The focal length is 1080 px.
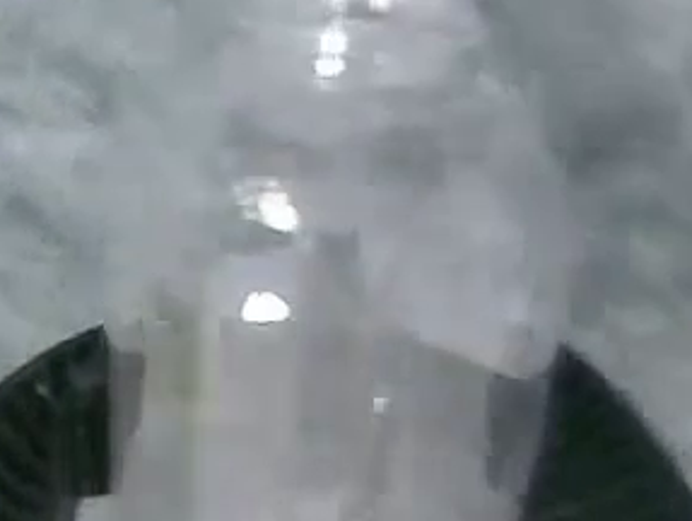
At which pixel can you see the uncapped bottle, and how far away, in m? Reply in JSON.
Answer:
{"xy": [394, 126], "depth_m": 0.113}

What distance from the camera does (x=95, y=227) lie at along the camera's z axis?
0.407 ft

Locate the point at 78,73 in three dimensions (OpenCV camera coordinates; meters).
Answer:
(-0.029, -0.020, 0.115)

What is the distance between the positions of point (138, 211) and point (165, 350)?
0.02 meters

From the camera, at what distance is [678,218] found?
125 millimetres

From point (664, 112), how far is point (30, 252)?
7.3 centimetres

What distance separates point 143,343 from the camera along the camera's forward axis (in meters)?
0.12

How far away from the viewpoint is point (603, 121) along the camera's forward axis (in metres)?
0.12

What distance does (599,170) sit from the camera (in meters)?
0.12

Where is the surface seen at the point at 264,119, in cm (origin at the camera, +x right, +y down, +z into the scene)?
(-0.9, -1.5, 11.3)

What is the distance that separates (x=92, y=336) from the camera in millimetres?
125

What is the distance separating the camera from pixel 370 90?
0.11 meters

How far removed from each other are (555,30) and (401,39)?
0.02 metres

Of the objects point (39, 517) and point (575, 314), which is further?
point (575, 314)

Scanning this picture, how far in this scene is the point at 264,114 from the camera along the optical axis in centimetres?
11.3

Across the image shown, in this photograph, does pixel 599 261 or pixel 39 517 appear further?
pixel 599 261

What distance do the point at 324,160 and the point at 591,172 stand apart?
3.1cm
